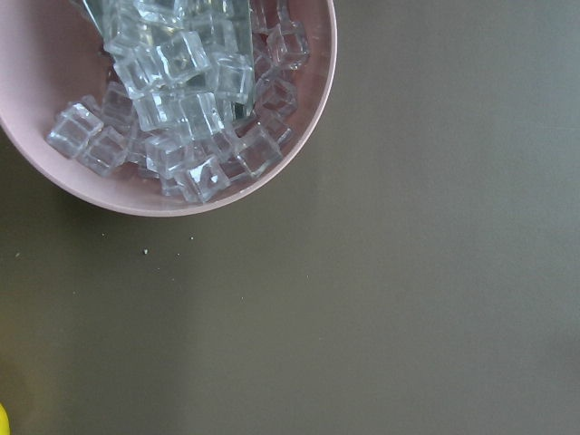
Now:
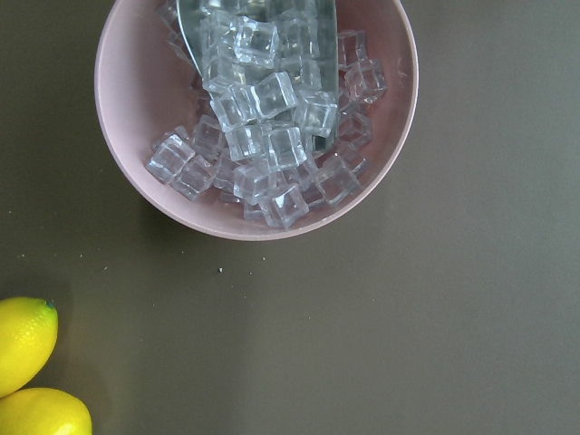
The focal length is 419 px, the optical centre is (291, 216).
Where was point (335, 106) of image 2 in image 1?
[250, 69]
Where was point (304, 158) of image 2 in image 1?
[220, 127]
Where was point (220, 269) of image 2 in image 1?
[145, 251]
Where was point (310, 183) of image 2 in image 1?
[230, 154]
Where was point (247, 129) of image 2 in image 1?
[157, 95]
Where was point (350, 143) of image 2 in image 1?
[275, 112]
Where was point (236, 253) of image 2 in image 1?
[161, 233]
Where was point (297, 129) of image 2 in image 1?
[211, 94]
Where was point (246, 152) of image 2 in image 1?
[156, 121]
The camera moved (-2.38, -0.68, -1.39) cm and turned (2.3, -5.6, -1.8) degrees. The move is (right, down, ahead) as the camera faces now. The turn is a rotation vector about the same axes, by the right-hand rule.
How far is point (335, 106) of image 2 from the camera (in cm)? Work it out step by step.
In image 1: (250, 69)
Lens distortion: small
Without the rotation = (250, 69) rotated by (-2.3, 5.6, 1.8) degrees = (296, 88)
Disparity in x = 296 - 335 = -39 px
Pixels from centre = 296 - 291 = 5 px
Depth = (focal length × move right - pixels from centre × move ahead) / disparity = (419 × (-2.38) - 5 × (-1.39)) / (-39) = (-997.22 - (-6.95)) / (-39) = -990.27 / (-39) = 25.4 cm
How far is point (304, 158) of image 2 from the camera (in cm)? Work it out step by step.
In image 1: (220, 127)
Lens distortion: small
Without the rotation = (220, 127) rotated by (-2.3, 5.6, 1.8) degrees = (264, 144)
Disparity in x = 264 - 304 = -40 px
Pixels from centre = 264 - 291 = -27 px
Depth = (focal length × move right - pixels from centre × move ahead) / disparity = (419 × (-2.38) - (-27) × (-1.39)) / (-40) = (-997.22 - 37.53) / (-40) = -1034.75 / (-40) = 25.9 cm
